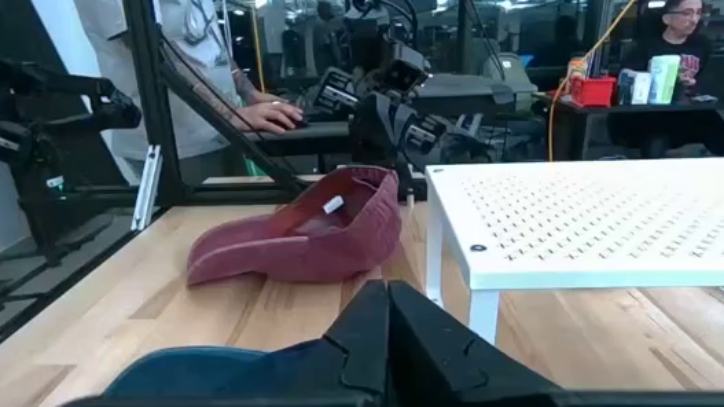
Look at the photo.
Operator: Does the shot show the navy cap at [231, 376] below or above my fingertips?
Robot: below
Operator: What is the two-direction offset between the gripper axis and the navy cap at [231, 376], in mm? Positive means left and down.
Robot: [+96, +160]
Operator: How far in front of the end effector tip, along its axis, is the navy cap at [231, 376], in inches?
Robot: 6.4
